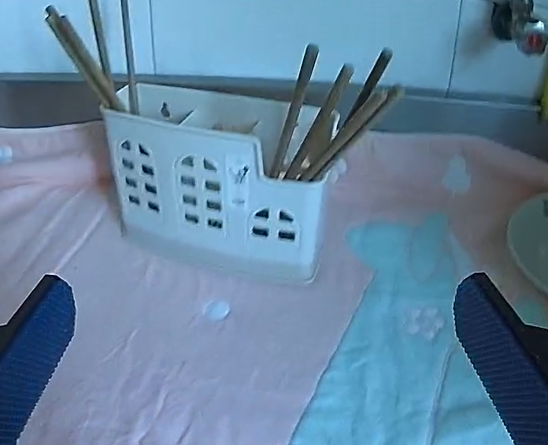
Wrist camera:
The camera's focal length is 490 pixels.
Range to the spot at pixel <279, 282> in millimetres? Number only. 429
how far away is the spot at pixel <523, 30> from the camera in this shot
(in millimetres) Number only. 382
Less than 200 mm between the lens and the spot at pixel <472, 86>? no
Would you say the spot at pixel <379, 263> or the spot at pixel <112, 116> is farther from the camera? spot at pixel <379, 263>
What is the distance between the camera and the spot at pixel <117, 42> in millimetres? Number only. 494
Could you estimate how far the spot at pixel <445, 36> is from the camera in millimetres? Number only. 460
